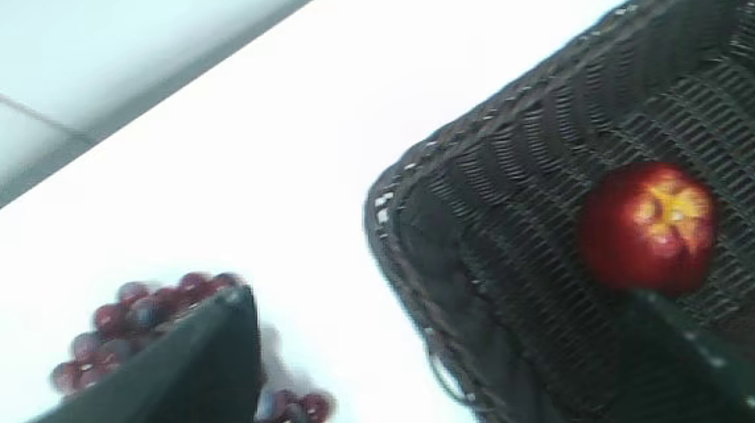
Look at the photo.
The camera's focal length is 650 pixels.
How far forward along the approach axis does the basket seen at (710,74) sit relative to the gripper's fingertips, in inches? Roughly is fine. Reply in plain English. Only counting the approach direction, the basket seen at (710,74) is forward of the fingertip plane by 11 in.
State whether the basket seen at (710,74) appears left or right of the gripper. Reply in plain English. To grasp the basket seen at (710,74), the jaws have to slide right.
